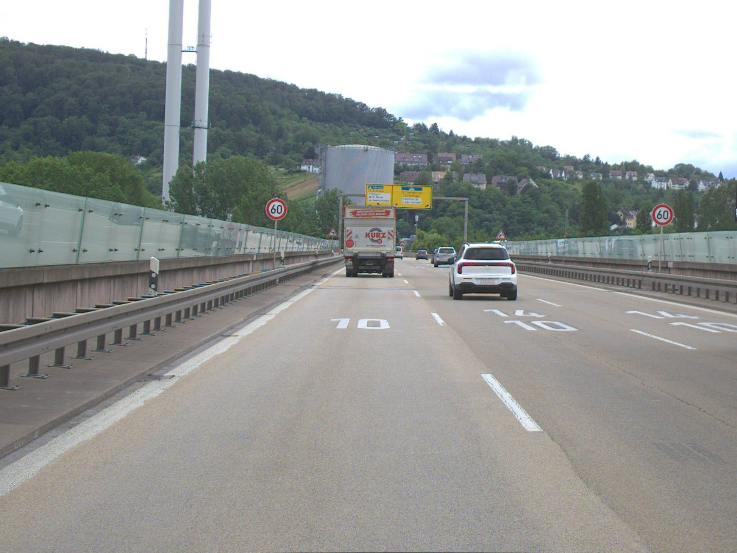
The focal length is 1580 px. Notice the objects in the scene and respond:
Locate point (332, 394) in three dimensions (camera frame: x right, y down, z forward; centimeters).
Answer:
(-38, 123, 1652)

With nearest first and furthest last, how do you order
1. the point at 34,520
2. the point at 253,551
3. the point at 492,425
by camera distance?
the point at 253,551
the point at 34,520
the point at 492,425

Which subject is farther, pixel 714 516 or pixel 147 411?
pixel 147 411

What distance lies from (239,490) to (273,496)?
31 cm

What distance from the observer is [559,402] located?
1587cm

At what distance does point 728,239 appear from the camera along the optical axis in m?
54.0

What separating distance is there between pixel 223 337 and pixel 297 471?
14.8 meters

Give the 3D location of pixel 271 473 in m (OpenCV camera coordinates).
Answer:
(-0.67, 1.33, 10.81)

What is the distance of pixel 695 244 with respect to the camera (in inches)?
2179

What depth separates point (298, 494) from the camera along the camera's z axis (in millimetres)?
9790

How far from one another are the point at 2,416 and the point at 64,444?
117cm

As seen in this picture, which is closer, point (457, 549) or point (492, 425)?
point (457, 549)

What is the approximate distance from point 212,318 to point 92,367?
508 inches

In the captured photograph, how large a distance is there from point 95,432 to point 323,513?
4333 mm

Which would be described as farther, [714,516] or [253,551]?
[714,516]

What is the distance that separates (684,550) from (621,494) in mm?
1813

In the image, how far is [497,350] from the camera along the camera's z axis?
946 inches

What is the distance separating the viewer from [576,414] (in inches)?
578

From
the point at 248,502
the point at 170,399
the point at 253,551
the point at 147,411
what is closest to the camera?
the point at 253,551

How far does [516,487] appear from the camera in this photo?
400 inches

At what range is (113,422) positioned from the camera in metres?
13.7

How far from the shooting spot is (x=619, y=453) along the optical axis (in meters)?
11.9

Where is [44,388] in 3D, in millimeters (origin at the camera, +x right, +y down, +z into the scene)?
(-3171, 1093, 15509)
